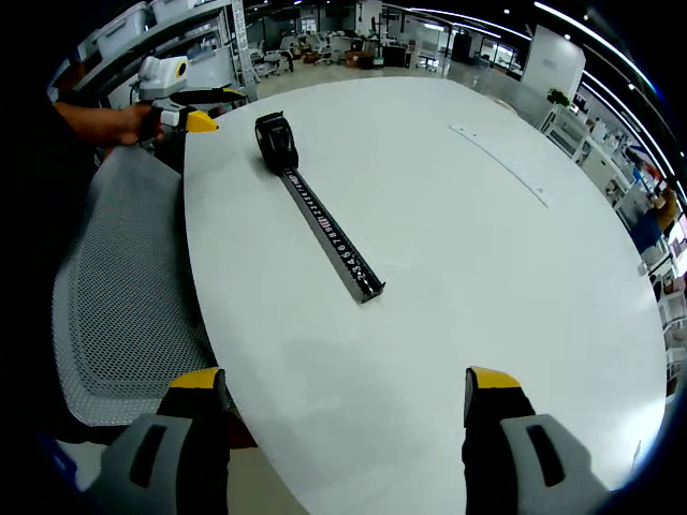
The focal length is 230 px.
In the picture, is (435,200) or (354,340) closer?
(354,340)

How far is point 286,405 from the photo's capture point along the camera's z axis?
0.17 metres

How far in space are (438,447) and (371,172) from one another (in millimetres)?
361

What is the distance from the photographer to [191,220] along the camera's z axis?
0.28 metres

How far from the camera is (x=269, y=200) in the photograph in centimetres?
29.3

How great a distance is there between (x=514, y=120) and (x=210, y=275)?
1.03 metres

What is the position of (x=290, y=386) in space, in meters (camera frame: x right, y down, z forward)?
(-0.051, 0.112, 0.182)

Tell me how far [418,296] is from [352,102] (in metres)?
0.52

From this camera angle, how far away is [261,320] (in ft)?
0.70

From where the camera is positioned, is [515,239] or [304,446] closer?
[304,446]

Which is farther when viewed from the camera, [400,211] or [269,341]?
[400,211]

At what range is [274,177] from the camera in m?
0.32

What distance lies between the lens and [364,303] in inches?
8.76

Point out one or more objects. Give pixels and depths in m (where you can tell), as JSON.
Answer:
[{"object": "mesh chair", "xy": [118, 310]}, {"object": "blade", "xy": [327, 232], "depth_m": 0.249}, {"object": "case", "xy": [276, 141], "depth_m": 0.275}]

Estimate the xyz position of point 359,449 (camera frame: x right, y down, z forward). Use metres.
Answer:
(0.011, 0.164, 0.153)

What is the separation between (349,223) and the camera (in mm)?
271

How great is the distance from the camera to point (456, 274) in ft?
0.78

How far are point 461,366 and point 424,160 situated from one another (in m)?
0.32
